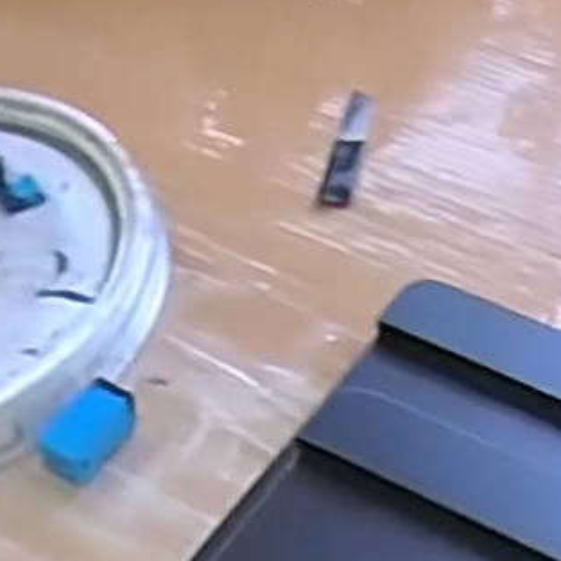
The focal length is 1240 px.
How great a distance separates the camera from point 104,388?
635 mm

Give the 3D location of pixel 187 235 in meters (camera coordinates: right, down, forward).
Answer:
(-0.055, -0.026, 0.745)

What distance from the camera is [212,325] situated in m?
0.695

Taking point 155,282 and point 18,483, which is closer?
point 18,483

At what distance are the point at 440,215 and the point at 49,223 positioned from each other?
23.1 cm

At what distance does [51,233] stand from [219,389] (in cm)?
14.8

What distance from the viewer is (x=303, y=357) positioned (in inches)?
26.48

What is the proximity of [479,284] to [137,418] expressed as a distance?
208 millimetres

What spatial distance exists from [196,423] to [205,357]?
0.146 feet

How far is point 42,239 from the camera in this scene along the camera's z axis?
2.395 feet

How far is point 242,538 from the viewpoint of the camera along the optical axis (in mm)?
566

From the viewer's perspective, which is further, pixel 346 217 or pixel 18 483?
pixel 346 217

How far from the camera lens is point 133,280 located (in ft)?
2.278

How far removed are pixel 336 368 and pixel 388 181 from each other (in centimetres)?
15.5

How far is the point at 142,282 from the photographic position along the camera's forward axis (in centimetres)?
70.0

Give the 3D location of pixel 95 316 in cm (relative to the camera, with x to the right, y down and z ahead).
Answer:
(-9.7, 1.9, 66.3)

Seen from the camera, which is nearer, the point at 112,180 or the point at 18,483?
the point at 18,483

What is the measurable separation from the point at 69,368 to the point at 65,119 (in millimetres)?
219

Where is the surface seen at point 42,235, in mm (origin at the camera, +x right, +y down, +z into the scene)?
(-138, -25, 732)

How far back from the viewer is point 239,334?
2.259ft

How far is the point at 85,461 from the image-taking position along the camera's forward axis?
0.614 metres
